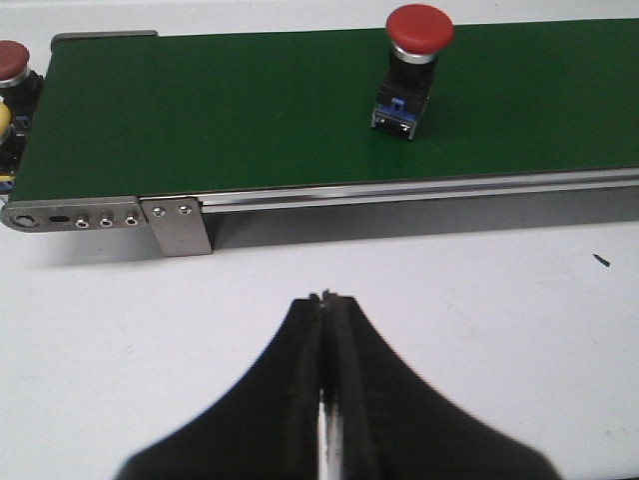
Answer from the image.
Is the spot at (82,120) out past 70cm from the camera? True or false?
False

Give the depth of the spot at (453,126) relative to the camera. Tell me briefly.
About 33.4cm from the camera.

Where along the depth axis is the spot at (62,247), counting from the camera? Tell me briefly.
35.2cm from the camera.

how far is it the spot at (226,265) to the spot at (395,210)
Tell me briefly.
Around 13.6cm, point to point.

